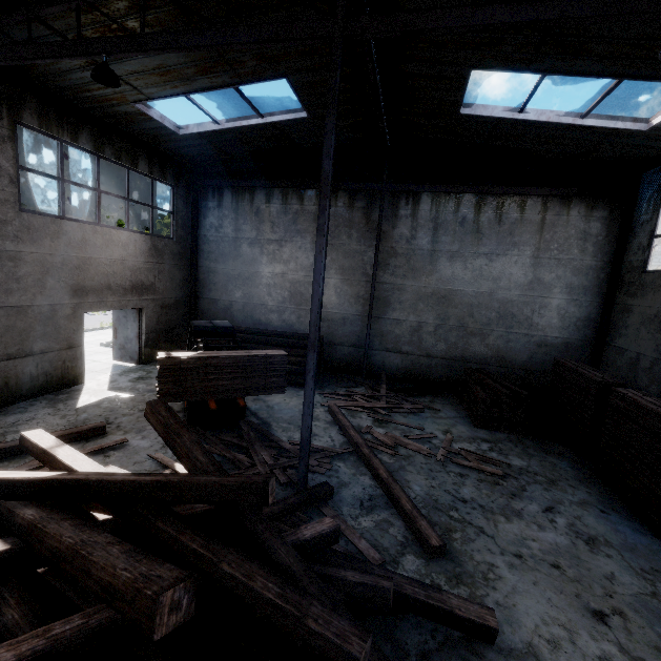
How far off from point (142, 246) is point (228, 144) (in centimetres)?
473

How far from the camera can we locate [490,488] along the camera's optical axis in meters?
6.78

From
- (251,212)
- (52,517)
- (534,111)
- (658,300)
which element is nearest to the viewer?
(52,517)

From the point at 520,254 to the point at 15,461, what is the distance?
14632 mm

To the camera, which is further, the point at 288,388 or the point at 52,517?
the point at 288,388

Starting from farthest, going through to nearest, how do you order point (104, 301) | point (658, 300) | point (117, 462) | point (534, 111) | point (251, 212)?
point (251, 212) > point (104, 301) > point (658, 300) > point (534, 111) > point (117, 462)

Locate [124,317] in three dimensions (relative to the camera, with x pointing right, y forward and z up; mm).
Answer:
(-7710, 12559, 471)

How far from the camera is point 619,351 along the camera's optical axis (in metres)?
10.6

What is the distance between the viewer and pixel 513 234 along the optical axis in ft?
38.6

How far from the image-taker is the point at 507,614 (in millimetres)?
4151

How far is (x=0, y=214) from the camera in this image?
25.5 feet

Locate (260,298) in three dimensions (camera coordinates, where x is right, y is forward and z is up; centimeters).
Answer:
(-299, 1429, 134)

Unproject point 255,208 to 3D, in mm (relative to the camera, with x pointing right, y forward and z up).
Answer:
(-3065, 13807, 5011)

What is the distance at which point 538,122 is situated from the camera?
28.7 ft

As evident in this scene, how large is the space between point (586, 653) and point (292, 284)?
40.4ft

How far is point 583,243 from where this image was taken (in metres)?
11.3

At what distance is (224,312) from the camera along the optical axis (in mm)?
14767

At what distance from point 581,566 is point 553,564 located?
42cm

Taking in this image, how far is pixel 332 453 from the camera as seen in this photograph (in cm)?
741

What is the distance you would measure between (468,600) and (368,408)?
21.7 feet

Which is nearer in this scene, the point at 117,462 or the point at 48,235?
the point at 117,462

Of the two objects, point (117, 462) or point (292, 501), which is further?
point (117, 462)

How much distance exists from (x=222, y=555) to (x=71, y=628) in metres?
1.11
